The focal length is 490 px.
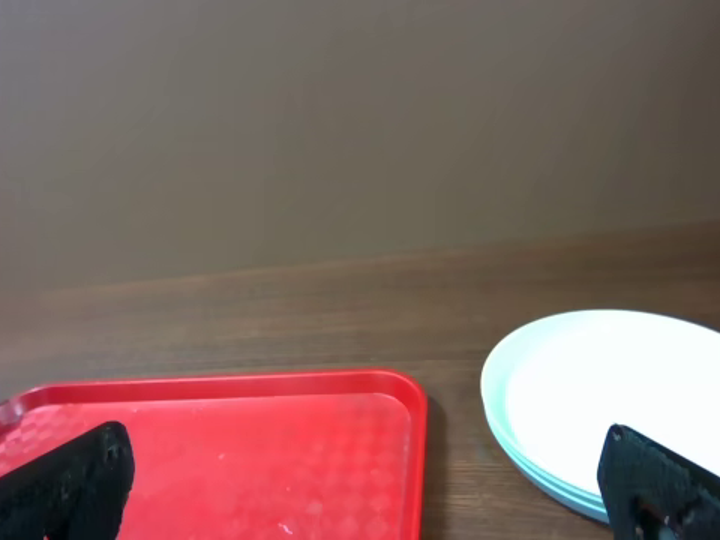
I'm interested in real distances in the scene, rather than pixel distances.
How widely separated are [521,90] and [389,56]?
0.487ft

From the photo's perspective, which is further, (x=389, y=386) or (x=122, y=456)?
(x=389, y=386)

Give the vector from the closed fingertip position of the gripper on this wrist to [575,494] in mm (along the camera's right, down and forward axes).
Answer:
(113, 84, 160)

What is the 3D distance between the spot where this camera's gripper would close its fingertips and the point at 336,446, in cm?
26.7

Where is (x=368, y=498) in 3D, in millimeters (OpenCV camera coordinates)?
(5, 142, 301)

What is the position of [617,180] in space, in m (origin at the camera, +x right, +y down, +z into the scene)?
(0.295, -0.102, 0.550)

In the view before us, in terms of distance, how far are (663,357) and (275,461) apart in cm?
28.9

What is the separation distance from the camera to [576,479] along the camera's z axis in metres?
0.280

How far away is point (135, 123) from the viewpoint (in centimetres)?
61.8

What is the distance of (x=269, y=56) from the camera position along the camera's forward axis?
55.2 cm

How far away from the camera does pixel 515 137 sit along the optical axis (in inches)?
21.55

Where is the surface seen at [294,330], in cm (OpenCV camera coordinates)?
(-6.8, 6.4, 51.2)

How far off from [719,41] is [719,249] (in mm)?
208

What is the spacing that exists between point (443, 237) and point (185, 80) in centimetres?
36.7

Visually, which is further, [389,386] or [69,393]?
[69,393]

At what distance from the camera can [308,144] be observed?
1.944 feet

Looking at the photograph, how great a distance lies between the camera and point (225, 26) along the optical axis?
545 mm

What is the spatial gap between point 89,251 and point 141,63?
298 mm

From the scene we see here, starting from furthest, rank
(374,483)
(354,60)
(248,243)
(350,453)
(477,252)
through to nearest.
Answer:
(248,243) > (477,252) > (354,60) > (350,453) > (374,483)

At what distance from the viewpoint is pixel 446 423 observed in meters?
0.348

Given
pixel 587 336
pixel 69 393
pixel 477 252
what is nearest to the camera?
pixel 587 336

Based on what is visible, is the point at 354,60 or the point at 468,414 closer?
the point at 468,414

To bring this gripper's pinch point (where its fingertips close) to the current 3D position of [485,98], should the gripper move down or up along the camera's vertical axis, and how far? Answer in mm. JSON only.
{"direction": "up", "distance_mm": 224}

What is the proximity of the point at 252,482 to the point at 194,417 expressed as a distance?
101 millimetres

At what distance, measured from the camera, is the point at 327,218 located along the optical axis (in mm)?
632

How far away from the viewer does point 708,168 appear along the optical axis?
528 millimetres

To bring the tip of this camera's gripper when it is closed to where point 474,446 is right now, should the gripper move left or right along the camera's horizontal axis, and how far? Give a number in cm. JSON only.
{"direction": "right", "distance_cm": 7.6}
